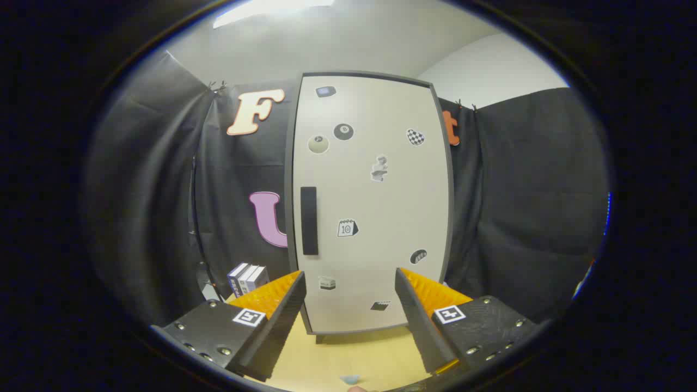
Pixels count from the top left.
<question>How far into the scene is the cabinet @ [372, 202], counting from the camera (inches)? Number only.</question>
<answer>14.2</answer>
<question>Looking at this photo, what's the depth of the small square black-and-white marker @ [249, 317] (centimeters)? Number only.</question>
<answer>5.8</answer>
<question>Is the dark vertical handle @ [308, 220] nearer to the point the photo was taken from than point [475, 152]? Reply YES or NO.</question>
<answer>YES</answer>
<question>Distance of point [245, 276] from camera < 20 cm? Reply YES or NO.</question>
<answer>NO</answer>
